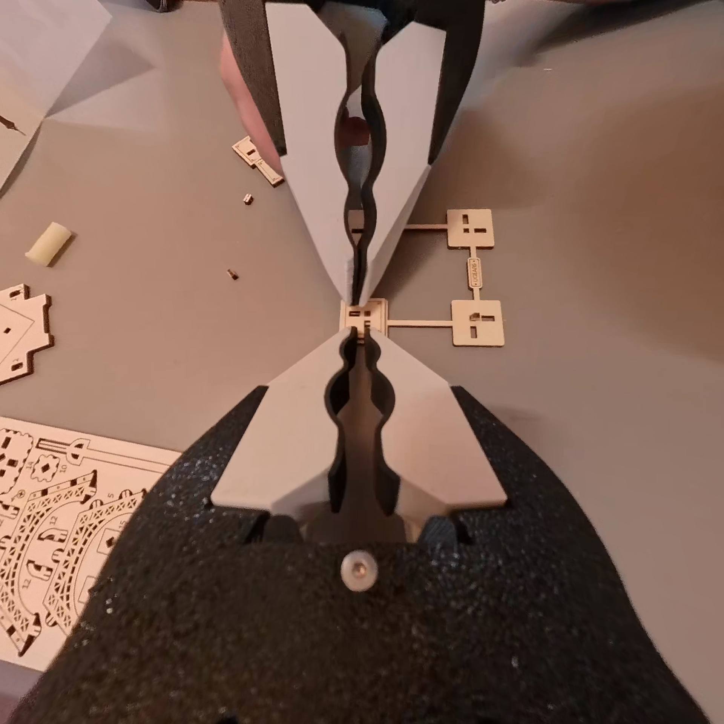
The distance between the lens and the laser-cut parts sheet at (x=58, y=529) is 13.8 centimeters.
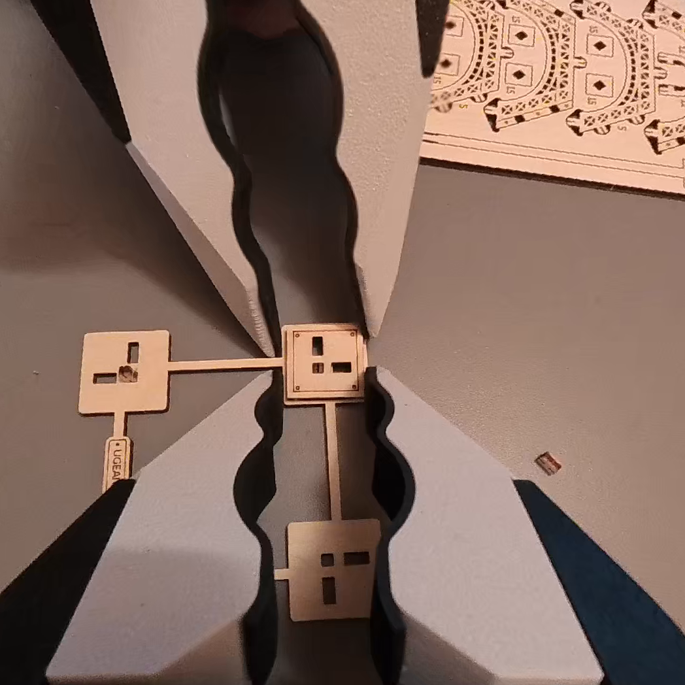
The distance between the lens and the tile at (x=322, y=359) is 15.7 centimeters.
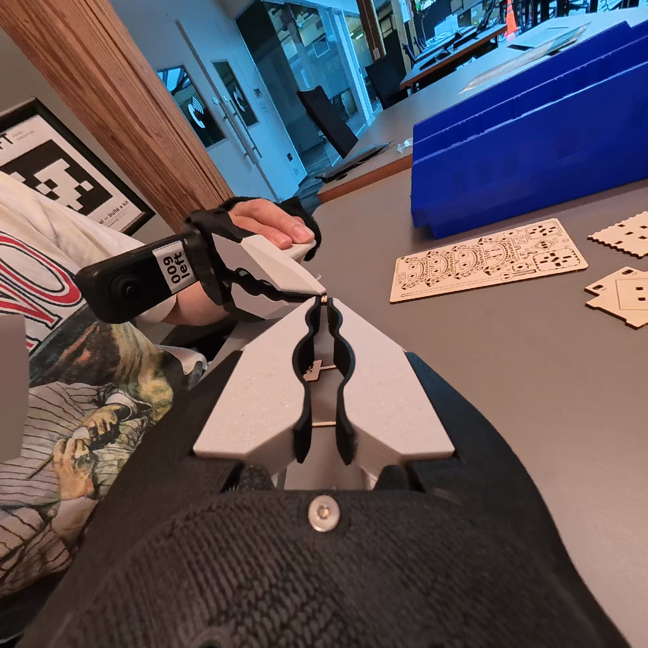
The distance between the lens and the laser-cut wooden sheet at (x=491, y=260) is 27.8 centimeters.
